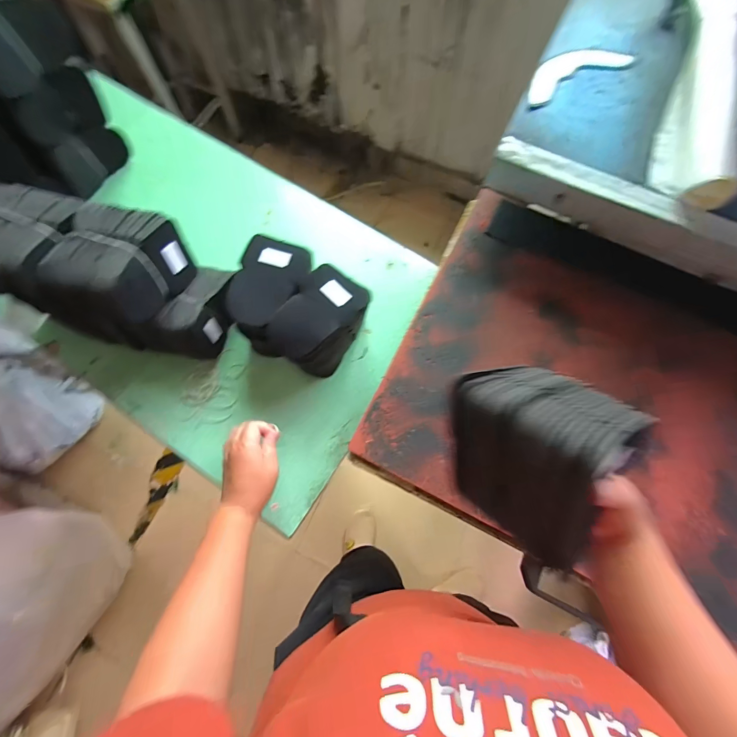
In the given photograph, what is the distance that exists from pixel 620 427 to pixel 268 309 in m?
0.42

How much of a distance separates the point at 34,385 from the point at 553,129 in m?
1.59

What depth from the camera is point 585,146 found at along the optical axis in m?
0.48

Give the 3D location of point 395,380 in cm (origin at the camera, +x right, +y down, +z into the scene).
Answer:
(3.9, 1.7, 50.2)

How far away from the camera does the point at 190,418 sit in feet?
1.84

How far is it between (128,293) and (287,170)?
1.46 m

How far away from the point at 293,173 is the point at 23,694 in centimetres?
195.0

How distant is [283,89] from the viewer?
1.42 meters

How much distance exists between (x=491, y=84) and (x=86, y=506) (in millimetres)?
1951

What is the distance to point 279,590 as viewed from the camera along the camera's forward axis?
1094 millimetres

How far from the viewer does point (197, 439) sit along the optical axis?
564 millimetres

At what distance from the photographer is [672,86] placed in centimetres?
48.0

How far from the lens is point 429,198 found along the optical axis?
1490mm

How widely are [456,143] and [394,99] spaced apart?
0.28 meters

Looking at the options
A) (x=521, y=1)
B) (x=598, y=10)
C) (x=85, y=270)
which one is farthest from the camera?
(x=521, y=1)

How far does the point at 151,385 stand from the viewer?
1.868ft

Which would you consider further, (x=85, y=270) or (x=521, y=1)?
(x=521, y=1)

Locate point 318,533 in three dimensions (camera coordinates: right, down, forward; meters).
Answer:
(-0.178, 0.579, 1.218)

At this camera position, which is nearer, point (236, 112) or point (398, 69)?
point (398, 69)

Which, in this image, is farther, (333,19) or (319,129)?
(319,129)

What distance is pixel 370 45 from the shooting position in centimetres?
114.4

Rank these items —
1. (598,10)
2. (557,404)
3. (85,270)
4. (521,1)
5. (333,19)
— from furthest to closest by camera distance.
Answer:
(333,19) > (521,1) > (598,10) > (85,270) > (557,404)

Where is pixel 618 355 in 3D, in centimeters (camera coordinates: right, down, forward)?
(37.1, -2.0, 52.1)
